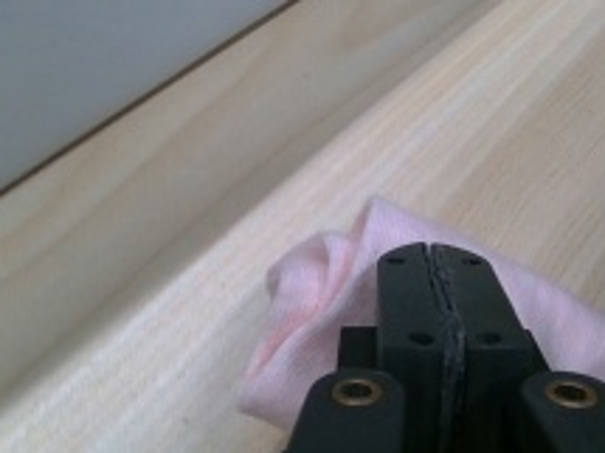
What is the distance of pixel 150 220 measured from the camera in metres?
0.15

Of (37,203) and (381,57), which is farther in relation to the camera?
(381,57)

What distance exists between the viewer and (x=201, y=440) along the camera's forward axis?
121mm

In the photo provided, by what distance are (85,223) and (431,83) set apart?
99 millimetres

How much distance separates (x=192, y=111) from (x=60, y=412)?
0.08 metres

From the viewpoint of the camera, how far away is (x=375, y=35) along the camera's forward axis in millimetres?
183

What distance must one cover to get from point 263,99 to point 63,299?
0.234ft

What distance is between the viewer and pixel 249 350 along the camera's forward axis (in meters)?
0.13

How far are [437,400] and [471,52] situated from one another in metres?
0.14

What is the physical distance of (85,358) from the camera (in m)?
0.13

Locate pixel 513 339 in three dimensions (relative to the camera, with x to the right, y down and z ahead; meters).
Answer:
(0.025, 0.013, 0.068)

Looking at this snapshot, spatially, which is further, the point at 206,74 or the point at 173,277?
the point at 206,74

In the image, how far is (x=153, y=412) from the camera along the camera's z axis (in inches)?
4.89

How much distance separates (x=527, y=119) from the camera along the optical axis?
16.8 cm

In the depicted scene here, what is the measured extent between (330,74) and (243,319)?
0.08 meters

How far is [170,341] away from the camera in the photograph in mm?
132

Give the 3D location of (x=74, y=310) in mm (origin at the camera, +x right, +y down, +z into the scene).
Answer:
(-48, 18, 135)

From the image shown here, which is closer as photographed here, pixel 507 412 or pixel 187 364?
pixel 507 412

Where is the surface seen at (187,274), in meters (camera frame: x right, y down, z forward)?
(-0.025, 0.011, 0.141)

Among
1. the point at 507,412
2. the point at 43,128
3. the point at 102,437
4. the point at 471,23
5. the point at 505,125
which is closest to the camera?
the point at 507,412

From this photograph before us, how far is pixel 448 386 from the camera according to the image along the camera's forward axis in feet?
0.22

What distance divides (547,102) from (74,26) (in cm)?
12.2

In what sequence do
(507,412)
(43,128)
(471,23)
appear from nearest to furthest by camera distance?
(507,412) → (43,128) → (471,23)
